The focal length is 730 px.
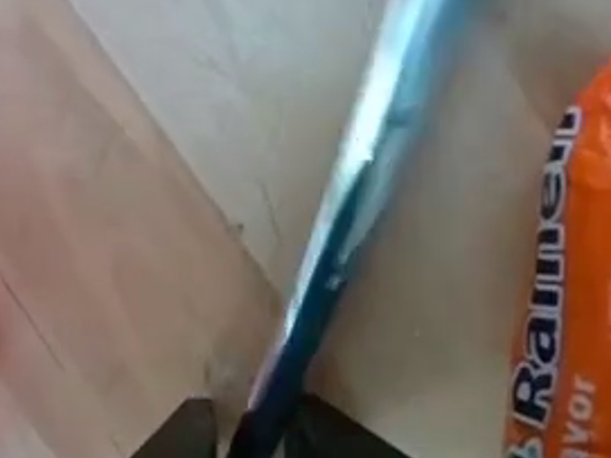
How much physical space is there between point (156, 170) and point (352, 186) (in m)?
0.028

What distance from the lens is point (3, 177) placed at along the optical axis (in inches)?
4.10

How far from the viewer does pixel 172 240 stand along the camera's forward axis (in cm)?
10.7

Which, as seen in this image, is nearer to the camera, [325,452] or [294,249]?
[325,452]

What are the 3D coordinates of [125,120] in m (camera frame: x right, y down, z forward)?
(-0.026, -0.016, 0.105)

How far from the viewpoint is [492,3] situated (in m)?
0.108

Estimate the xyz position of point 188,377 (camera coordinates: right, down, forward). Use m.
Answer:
(-0.018, 0.022, 0.108)

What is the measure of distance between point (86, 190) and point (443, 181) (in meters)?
0.051

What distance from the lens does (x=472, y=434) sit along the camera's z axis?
0.364 ft

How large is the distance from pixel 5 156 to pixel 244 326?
44 millimetres

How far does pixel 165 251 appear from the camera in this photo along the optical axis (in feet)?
0.350

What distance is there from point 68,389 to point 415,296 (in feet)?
0.176

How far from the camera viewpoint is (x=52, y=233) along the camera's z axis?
10.5 centimetres

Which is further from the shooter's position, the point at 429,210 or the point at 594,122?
the point at 429,210

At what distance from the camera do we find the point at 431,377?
110 mm

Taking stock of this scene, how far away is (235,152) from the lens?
0.350ft

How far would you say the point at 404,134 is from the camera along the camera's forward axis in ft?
0.354

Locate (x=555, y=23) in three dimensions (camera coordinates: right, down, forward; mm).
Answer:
(33, -27, 109)

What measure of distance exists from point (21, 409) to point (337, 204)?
57mm
